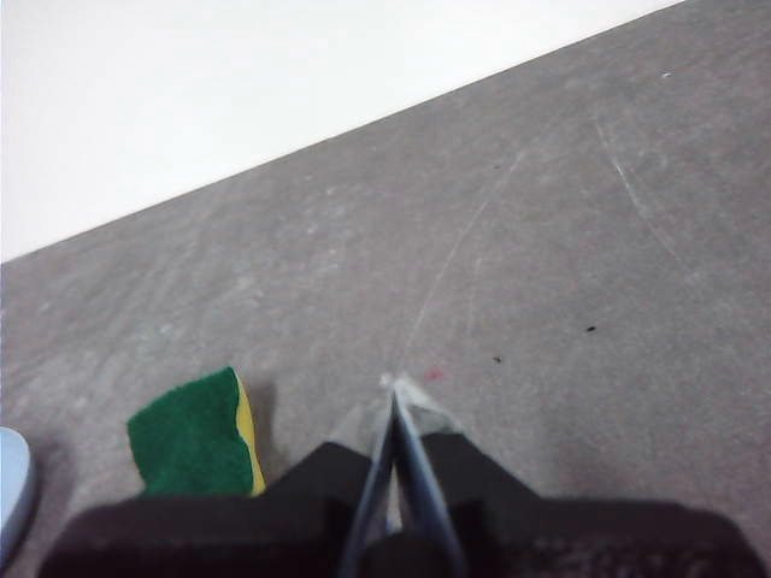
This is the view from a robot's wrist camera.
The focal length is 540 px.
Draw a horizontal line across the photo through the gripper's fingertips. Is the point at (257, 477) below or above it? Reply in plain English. In the photo, the point at (257, 477) is below the gripper's fingertips.
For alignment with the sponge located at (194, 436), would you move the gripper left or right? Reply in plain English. To center on the sponge located at (194, 436), the arm must translate left.
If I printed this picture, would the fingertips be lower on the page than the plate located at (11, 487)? No.
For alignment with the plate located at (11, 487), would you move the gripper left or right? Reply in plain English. To center on the plate located at (11, 487), the arm must translate left.
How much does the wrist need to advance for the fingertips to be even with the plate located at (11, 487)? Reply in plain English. The remaining forward travel before the fingers are even with the plate located at (11, 487) is 15.7 centimetres.
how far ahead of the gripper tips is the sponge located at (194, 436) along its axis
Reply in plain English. Ignoring sideways offset, the sponge located at (194, 436) is ahead of the fingertips along the gripper's pointing direction by 12.5 centimetres.
